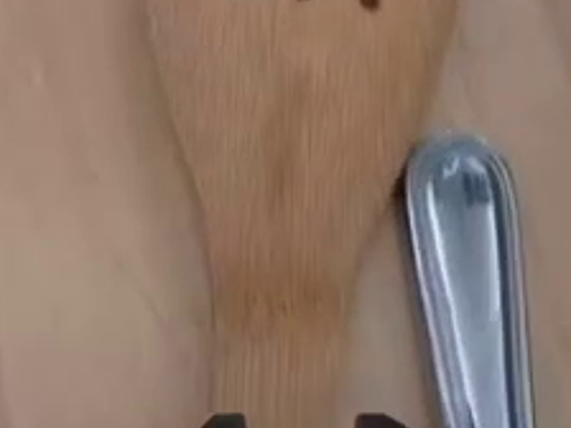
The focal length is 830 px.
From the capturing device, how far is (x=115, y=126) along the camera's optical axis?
145 millimetres

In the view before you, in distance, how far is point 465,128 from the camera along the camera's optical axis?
0.510 feet

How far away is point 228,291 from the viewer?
0.429ft

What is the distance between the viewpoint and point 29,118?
0.468 feet

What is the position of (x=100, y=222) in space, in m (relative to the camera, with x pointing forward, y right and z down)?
(0.138, -0.031, 0.002)

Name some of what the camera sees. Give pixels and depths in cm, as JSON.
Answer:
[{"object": "wooden slotted spatula", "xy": [302, 123], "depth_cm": 14.3}, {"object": "silver knife", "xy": [472, 327], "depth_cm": 13.8}]

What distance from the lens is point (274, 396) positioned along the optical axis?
0.128 meters

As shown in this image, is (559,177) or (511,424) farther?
(559,177)

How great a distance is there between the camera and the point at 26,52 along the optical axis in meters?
0.147

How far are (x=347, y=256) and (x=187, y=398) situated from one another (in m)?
0.035

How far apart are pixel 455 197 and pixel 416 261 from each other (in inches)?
0.54

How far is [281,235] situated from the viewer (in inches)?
5.34

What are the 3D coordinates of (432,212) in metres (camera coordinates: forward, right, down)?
(0.145, 0.025, 0.000)

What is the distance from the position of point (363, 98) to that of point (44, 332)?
67 mm

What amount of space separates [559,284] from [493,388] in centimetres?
2.4

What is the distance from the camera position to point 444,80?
0.519 feet

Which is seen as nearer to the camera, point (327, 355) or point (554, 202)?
point (327, 355)
